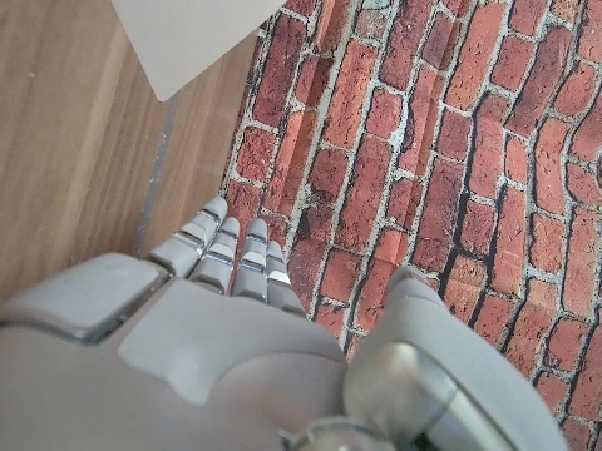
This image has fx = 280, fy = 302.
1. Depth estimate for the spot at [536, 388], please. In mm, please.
538 mm.
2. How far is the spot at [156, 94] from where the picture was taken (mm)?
182 mm.
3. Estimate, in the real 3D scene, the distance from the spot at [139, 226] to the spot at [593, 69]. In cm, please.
81.4 cm.
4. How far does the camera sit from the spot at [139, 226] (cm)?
20.0 cm.
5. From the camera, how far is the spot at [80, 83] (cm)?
11.4 cm.
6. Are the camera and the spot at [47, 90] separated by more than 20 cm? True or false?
False.
